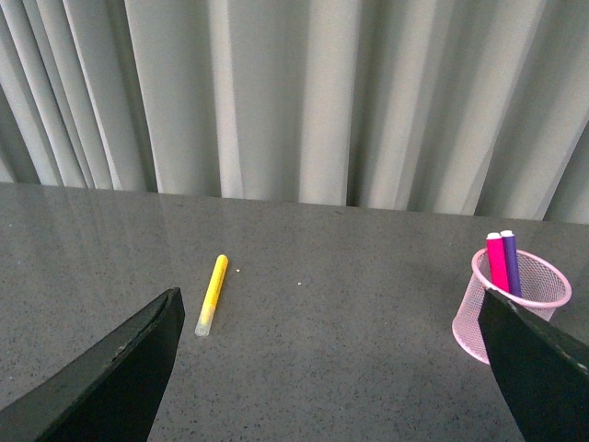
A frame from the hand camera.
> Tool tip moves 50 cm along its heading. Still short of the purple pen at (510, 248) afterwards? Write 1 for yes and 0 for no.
0
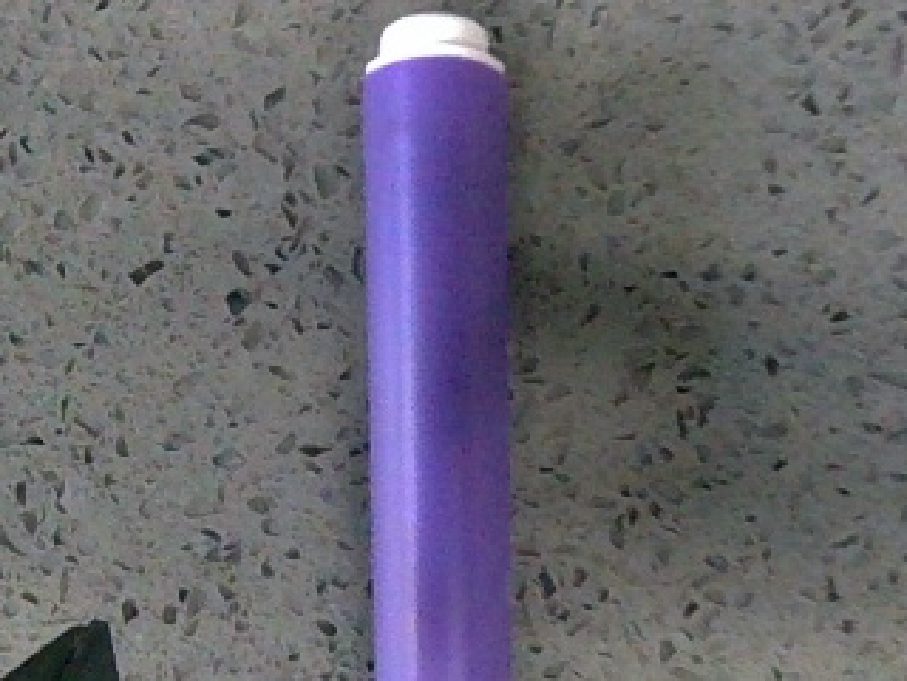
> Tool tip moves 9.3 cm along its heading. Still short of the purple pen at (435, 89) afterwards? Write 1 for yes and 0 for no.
0
